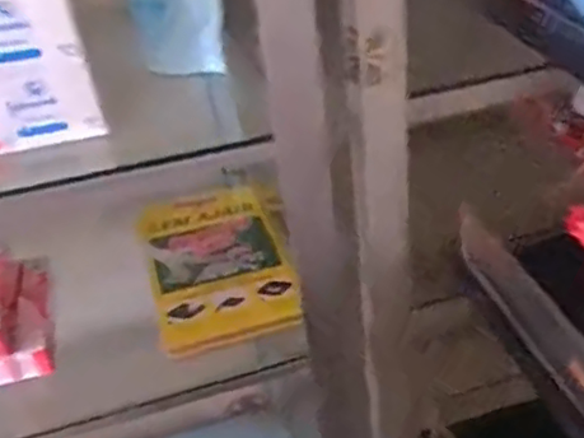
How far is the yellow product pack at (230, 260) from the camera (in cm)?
77.3
